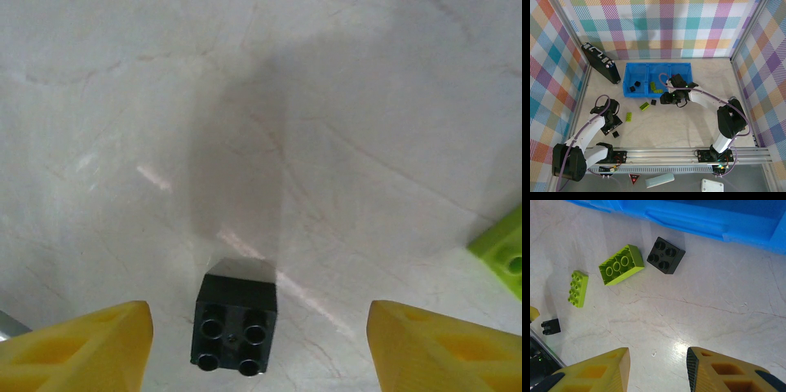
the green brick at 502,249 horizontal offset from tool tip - Right by 0.094 meters
